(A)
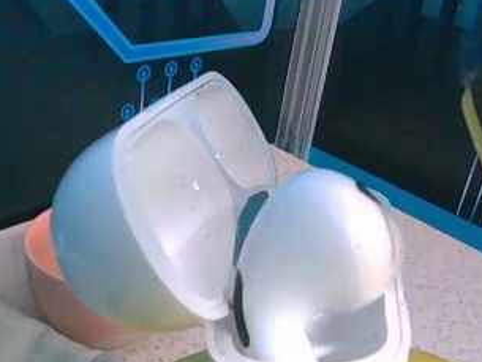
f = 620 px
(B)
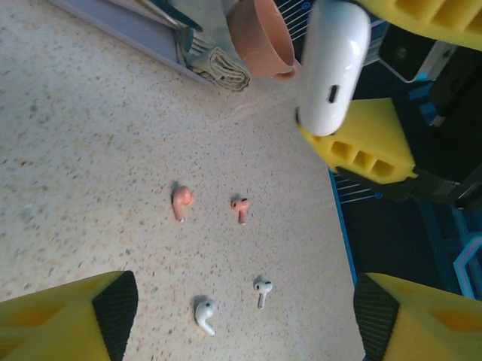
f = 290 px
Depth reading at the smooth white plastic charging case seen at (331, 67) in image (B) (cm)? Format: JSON {"value_cm": 11.3}
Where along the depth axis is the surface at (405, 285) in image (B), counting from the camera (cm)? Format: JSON {"value_cm": 7.4}
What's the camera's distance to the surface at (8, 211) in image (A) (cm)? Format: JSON {"value_cm": 59.3}
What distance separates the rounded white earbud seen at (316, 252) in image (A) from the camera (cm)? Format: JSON {"value_cm": 5.8}
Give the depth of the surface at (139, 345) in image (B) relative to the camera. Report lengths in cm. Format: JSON {"value_cm": 20.9}
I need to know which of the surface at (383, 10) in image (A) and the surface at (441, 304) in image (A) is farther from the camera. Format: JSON {"value": "surface at (383, 10) in image (A)"}
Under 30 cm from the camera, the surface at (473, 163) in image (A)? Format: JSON {"value": false}
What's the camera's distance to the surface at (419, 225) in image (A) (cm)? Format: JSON {"value_cm": 69.6}
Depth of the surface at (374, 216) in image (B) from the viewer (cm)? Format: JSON {"value_cm": 71.9}
